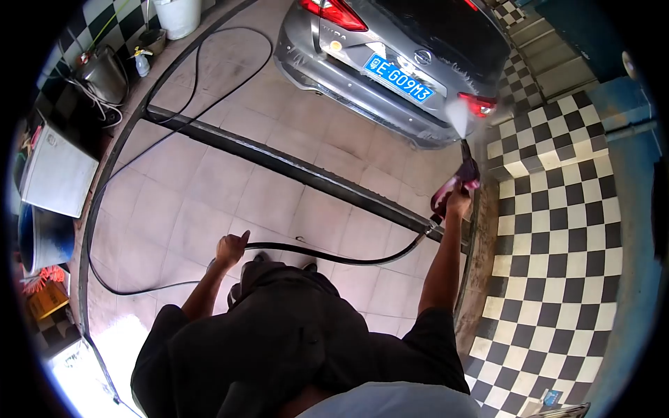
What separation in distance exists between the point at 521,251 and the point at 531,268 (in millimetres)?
263

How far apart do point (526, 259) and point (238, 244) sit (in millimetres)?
2909

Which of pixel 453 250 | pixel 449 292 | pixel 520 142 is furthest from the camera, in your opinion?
pixel 520 142

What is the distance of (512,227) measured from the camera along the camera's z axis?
209.9 centimetres

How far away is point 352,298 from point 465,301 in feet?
4.697

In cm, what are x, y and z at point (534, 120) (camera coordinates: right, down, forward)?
(239.8, -111.5, 163.1)

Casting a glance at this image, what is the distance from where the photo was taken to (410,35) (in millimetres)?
785

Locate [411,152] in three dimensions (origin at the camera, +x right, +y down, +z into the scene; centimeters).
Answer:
(66.3, -54.6, 186.4)

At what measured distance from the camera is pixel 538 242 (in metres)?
1.742

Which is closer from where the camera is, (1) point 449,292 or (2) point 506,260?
(1) point 449,292

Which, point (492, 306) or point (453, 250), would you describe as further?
point (492, 306)

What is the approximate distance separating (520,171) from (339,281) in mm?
2592

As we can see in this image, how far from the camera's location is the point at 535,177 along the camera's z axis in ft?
6.060

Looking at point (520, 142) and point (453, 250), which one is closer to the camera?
point (453, 250)

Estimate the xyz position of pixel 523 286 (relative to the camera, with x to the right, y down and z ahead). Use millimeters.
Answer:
(2198, 906, 1743)

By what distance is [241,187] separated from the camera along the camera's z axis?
1.287 meters

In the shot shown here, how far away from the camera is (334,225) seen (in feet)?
4.952

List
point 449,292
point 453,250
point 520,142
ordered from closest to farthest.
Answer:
point 449,292 → point 453,250 → point 520,142

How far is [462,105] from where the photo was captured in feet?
3.167

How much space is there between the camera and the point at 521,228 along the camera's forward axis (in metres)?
1.990

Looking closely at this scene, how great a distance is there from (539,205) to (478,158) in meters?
1.057

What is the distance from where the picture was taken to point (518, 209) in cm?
206.5

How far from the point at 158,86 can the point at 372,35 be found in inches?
63.25
